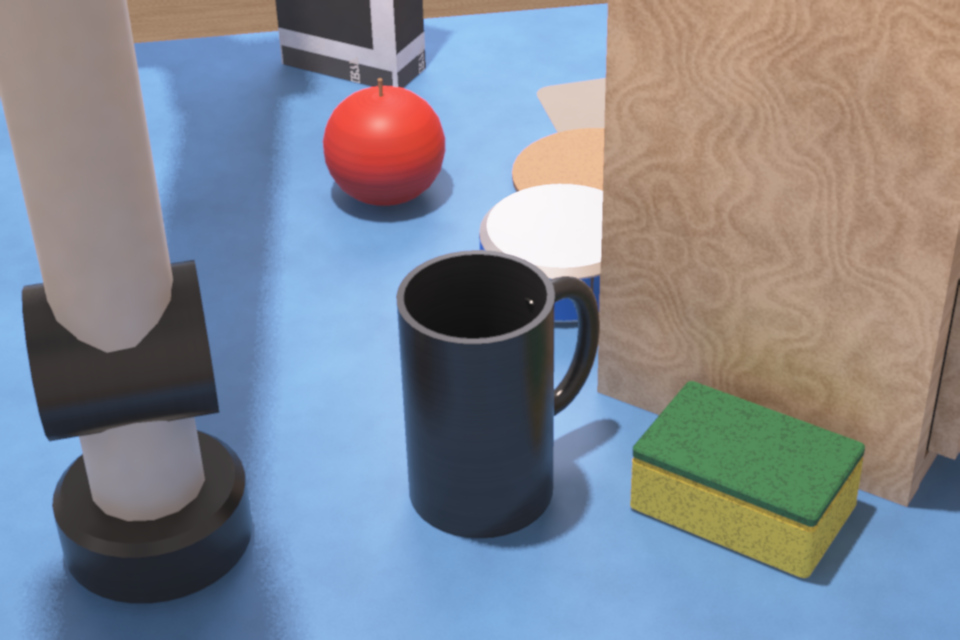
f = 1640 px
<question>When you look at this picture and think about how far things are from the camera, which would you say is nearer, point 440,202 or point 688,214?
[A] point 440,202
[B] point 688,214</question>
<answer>[B]</answer>
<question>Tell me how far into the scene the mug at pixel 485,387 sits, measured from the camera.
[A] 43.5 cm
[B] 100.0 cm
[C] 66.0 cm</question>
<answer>[C]</answer>
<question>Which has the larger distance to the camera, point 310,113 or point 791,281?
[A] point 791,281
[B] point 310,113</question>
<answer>[B]</answer>
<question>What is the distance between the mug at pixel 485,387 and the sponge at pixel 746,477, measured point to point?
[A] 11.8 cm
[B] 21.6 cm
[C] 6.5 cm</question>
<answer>[A]</answer>
